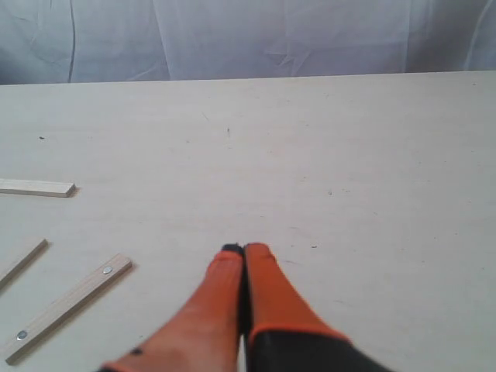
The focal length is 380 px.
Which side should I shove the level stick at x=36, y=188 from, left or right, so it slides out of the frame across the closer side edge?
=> right
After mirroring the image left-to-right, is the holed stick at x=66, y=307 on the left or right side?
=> right
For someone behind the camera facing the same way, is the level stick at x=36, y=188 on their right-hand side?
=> no
